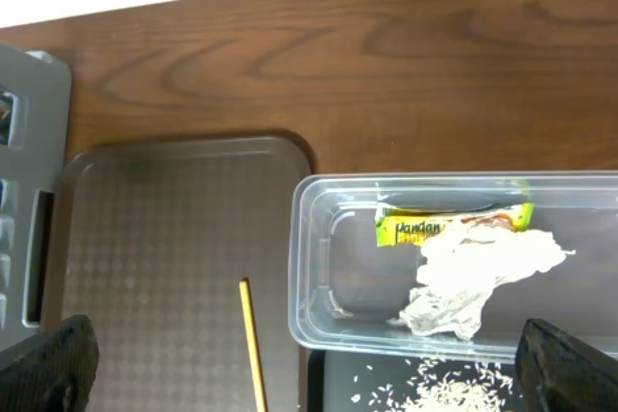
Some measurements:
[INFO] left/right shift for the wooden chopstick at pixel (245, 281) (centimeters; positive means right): -5.9
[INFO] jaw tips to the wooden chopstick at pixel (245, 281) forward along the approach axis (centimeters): 28.9
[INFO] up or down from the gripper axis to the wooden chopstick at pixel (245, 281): down
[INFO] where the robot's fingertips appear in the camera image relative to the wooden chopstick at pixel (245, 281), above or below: below
